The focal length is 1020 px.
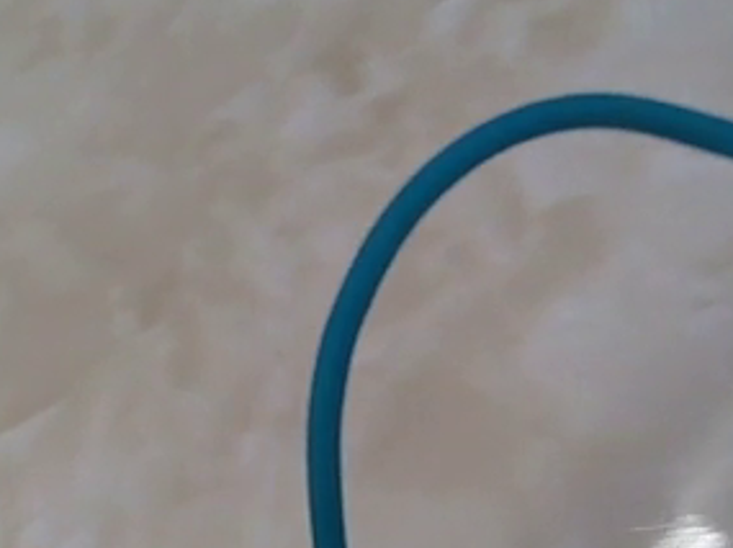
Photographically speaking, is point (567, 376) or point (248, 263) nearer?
point (567, 376)

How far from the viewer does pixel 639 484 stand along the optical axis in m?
0.192

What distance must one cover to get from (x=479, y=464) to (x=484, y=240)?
0.048 metres

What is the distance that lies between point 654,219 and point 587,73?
0.123 ft

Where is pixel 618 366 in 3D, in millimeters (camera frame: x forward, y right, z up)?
(201, 50, -19)

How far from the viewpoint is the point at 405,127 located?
22.9 cm

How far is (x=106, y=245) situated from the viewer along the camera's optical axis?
232mm

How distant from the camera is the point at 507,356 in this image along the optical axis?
20.6cm

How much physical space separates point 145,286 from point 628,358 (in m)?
0.105

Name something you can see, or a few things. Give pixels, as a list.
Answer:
- blue cable [330,402]

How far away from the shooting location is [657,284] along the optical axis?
20.6 cm

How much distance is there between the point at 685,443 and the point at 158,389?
0.109 meters

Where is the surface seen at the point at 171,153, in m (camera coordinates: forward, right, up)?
(0.237, -0.045, 0.028)

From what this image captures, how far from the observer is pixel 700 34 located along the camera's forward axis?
8.83 inches

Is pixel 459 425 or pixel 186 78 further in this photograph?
pixel 186 78

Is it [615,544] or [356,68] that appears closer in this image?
[615,544]

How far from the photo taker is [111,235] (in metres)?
0.232

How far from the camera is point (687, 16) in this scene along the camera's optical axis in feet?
0.743
